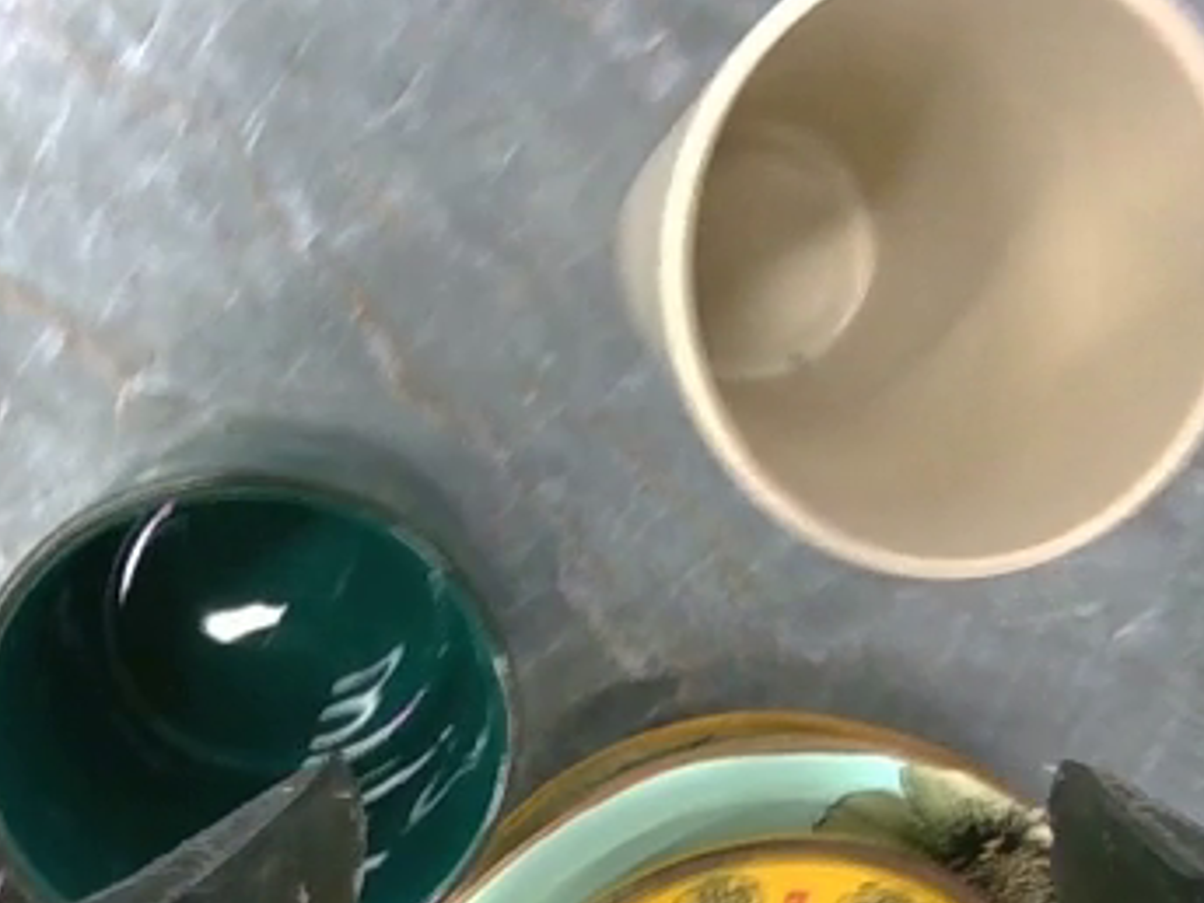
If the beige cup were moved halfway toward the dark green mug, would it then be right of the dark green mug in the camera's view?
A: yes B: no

A

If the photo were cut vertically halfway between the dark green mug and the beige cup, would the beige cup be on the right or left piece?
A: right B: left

A

